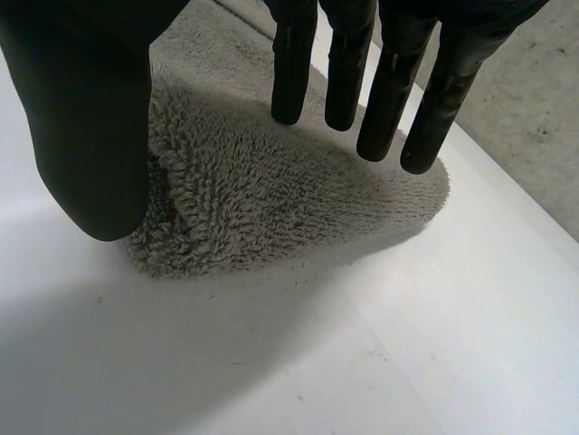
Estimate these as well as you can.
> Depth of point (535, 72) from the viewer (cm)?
Approximately 54.7 centimetres
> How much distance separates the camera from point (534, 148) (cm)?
Approximately 56.1 centimetres
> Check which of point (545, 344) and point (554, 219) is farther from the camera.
Point (554, 219)
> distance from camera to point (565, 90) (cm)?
Approximately 52.5 centimetres
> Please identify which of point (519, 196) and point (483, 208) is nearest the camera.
Point (483, 208)
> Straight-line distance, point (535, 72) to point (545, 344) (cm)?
Approximately 47.9 centimetres
